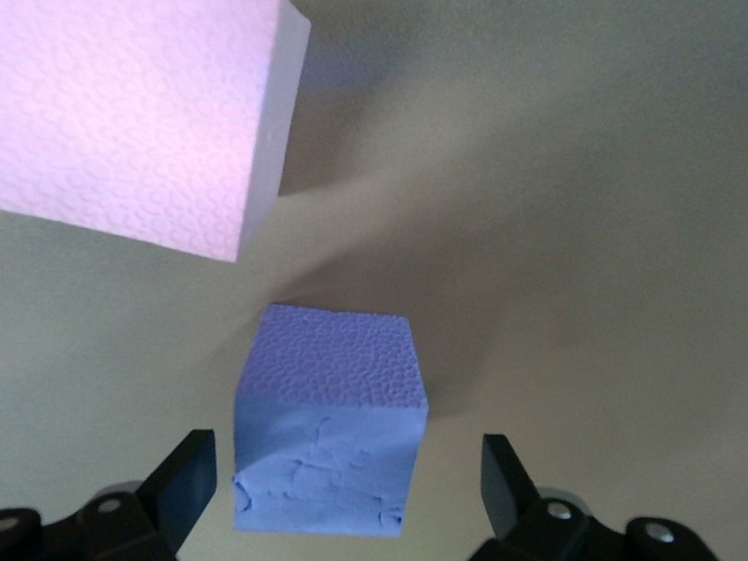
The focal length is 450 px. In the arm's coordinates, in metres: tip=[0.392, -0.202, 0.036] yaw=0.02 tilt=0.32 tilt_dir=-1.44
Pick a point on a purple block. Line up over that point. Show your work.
Purple block: at (329, 434)
Spot straight below the gripper: (349, 456)
Error right in the picture ~ -0.006 m
Error up in the picture ~ 0.023 m
Picture right, in the arm's axes = (cos(yaw), sin(yaw)) = (cos(0.02), sin(0.02)) = (1.000, 0.020)
Picture up, in the arm's axes = (-sin(yaw), cos(yaw)) = (-0.020, 1.000)
Move = error right * picture right + error up * picture up = -0.006 * (1.000, 0.020) + 0.023 * (-0.020, 1.000) = (-0.006, 0.023) m
Target = tip + move = (0.392, -0.202) + (-0.006, 0.023) = (0.386, -0.179) m
Distance to move = sqrt((-0.006)**2 + 0.023**2) = 0.024 m
Already lined up (within 0.02 m)? 0.024 >= 0.02, so no
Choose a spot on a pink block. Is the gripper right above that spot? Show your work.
Pink block: at (140, 118)
Spot straight below the gripper: (349, 456)
Error right in the picture ~ -0.039 m
Error up in the picture ~ 0.118 m
Picture right, in the arm's axes = (cos(yaw), sin(yaw)) = (cos(0.02), sin(0.02)) = (1.000, 0.020)
Picture up, in the arm's axes = (-sin(yaw), cos(yaw)) = (-0.020, 1.000)
Move = error right * picture right + error up * picture up = -0.039 * (1.000, 0.020) + 0.118 * (-0.020, 1.000) = (-0.041, 0.117) m
Target = tip + move = (0.392, -0.202) + (-0.041, 0.117) = (0.351, -0.085) m
Distance to move = sqrt((-0.041)**2 + 0.117**2) = 0.124 m
Lined up (within 0.02 m)? 0.124 >= 0.02, so no
